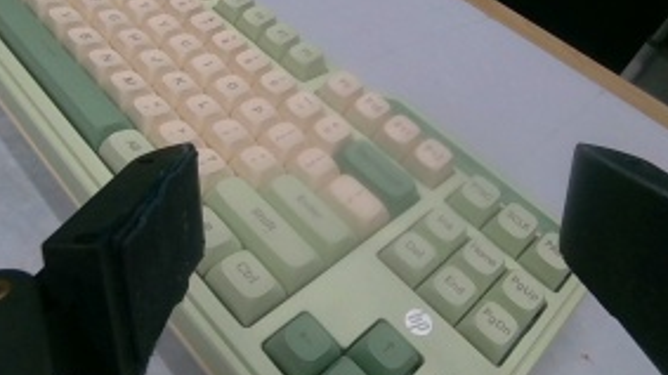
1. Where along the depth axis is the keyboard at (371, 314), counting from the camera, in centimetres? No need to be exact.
about 18 cm
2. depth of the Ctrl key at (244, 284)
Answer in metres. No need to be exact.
about 0.17 m
